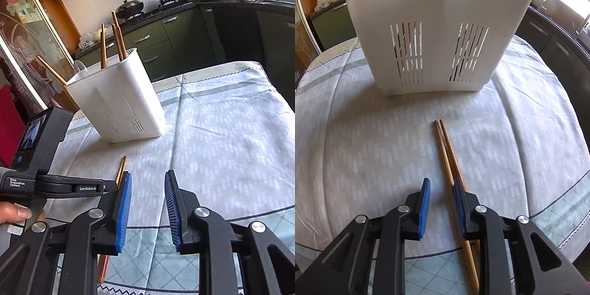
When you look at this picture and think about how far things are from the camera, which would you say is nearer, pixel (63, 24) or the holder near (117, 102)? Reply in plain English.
Between pixel (63, 24) and the holder near (117, 102), the lens is nearest to the holder near (117, 102).
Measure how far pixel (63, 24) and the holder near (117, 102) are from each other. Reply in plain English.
A string stretched from pixel (63, 24) to the holder near (117, 102) would measure 190.6 centimetres.
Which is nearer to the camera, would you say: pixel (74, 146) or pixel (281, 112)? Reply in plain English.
Of pixel (74, 146) and pixel (281, 112), nearest the camera position is pixel (281, 112).
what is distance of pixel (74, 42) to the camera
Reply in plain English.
The camera is separated from pixel (74, 42) by 165.1 centimetres.
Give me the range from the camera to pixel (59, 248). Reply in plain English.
Pixel (59, 248) is at a depth of 6.7 centimetres.
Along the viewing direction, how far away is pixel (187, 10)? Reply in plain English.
The estimated depth of pixel (187, 10) from the camera is 133.7 centimetres.
